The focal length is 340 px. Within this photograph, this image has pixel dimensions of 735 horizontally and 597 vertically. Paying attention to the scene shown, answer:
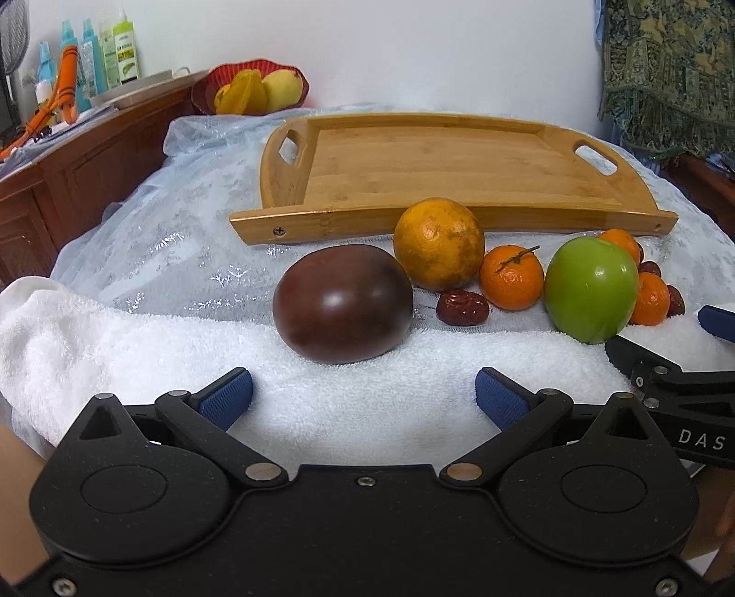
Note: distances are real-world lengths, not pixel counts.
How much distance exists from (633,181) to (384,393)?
32.8 cm

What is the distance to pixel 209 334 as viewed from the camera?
0.547 ft

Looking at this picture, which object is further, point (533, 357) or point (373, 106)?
point (373, 106)

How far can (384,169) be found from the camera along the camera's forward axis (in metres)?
0.300

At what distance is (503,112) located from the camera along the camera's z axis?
68.9cm

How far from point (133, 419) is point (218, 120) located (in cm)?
47.7

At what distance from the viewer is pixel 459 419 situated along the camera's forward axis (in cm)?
13.3

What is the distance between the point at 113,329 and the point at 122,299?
0.148ft

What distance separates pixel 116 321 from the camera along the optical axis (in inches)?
6.70

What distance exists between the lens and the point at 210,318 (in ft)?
0.596

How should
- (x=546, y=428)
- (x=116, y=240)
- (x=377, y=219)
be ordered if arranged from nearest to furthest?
(x=546, y=428), (x=377, y=219), (x=116, y=240)

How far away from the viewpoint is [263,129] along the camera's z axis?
433mm

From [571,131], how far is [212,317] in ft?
1.497

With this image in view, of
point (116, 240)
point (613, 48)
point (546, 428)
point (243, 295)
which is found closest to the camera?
point (546, 428)

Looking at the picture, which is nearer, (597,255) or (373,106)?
(597,255)

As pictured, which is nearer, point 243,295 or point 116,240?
point 243,295

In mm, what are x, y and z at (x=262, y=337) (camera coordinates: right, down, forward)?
(-52, 24, 166)

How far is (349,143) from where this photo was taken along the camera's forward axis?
1.175 feet

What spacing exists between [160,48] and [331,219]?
30.90 inches

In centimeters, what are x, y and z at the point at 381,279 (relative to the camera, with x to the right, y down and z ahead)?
(0.7, -0.4, 14.8)

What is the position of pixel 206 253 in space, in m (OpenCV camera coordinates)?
(-0.116, -0.026, 0.229)

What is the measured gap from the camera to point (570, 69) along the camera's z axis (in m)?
0.593

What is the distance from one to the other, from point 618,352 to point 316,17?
775 millimetres
